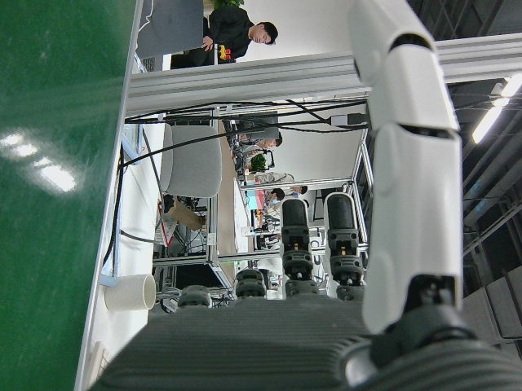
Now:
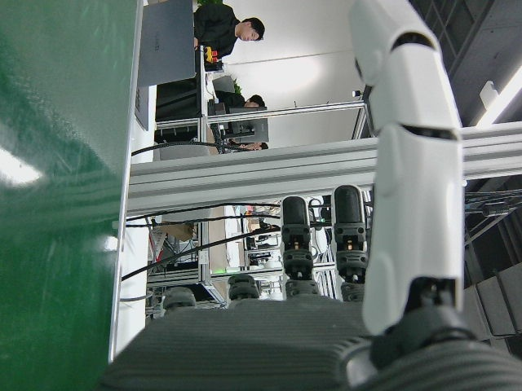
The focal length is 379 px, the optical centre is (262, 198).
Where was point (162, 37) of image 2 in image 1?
[175, 13]
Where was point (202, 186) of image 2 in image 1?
[197, 87]
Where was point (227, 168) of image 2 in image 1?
[218, 74]
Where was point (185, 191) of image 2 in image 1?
[183, 91]
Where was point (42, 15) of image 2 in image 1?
out of view
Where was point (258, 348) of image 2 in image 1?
on the gripper
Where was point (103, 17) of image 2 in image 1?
out of view
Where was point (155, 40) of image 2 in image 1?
[168, 15]
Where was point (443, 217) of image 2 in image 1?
moved
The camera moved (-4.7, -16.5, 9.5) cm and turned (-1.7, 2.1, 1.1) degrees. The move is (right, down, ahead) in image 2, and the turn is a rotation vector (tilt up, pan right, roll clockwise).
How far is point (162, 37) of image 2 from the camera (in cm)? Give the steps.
Match in image 1: (175, 13)
Lens distortion: small
Corrected for the turn = (175, 13) rotated by (1.7, -2.1, -1.1) degrees = (155, -1)
Disparity in y = -1 − 37 = -38 px
Pixels from centre = -1 − 198 = -199 px
Depth = (focal length × move down − pixels from centre × move ahead) / disparity = (379 × (-16.5) − (-199) × 9.5) / (-38) = (-6253.5 − (-1890.5)) / (-38) = -4363 / (-38) = 114.8 cm
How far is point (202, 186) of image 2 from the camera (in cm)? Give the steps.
Match in image 1: (197, 87)
Lens distortion: small
Corrected for the turn = (197, 87) rotated by (1.7, -2.1, -1.1) degrees = (180, 75)
Disparity in y = 75 − 186 = -111 px
Pixels from centre = 75 − 198 = -123 px
Depth = (focal length × move down − pixels from centre × move ahead) / disparity = (379 × (-16.5) − (-123) × 9.5) / (-111) = (-6253.5 − (-1168.5)) / (-111) = -5085 / (-111) = 45.8 cm
